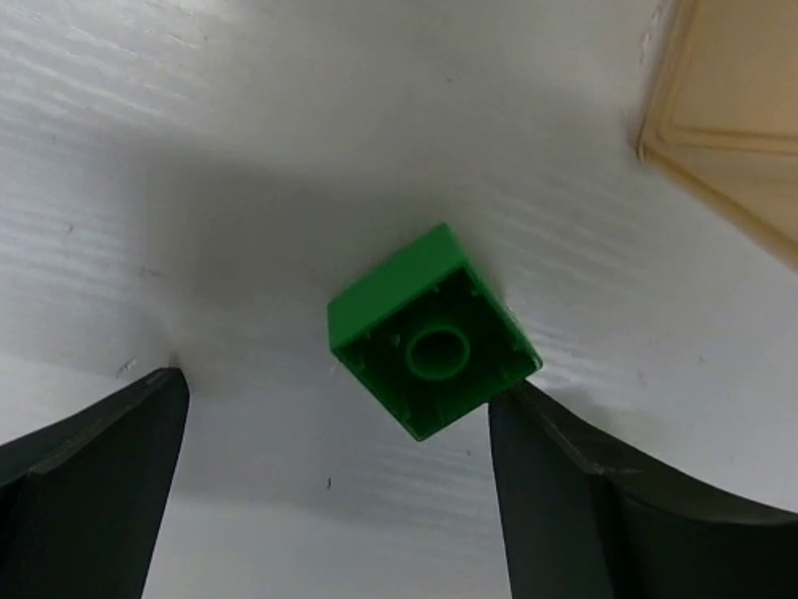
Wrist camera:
left or right for the green brick
Reply in plain English.

The answer is right.

